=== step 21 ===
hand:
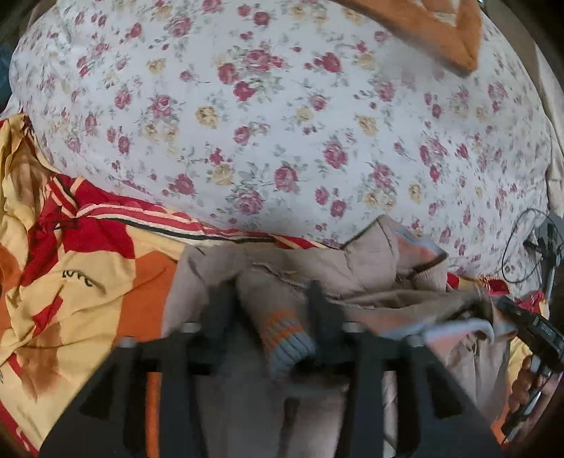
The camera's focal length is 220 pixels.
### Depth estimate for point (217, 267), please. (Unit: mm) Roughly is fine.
177

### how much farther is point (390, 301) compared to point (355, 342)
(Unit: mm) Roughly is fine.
136

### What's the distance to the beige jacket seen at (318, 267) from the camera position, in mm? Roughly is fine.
218

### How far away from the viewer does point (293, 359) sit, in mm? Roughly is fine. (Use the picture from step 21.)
82

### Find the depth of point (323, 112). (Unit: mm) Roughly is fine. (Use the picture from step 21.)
198

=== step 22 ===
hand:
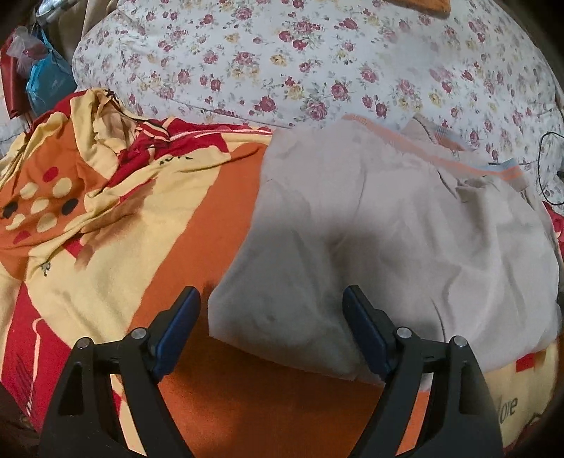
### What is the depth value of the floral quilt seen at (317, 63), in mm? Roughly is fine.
246

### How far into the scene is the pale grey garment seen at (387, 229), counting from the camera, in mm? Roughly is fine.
124

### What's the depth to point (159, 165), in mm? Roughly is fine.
238

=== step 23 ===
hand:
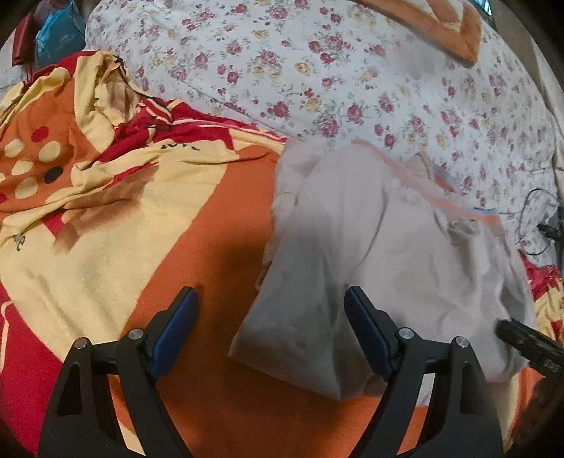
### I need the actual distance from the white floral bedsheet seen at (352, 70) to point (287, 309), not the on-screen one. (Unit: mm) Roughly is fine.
343

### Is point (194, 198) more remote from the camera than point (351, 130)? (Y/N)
N

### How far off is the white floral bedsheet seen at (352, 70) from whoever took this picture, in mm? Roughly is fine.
250

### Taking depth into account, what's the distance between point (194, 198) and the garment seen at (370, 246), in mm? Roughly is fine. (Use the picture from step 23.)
141

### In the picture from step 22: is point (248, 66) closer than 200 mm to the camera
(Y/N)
N

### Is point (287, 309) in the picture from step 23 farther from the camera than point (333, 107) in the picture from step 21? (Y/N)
N

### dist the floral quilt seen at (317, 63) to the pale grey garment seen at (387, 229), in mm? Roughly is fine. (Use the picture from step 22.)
275

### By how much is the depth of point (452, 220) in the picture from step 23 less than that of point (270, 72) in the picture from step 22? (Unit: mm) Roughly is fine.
66

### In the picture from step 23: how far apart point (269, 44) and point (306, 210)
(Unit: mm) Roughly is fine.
305

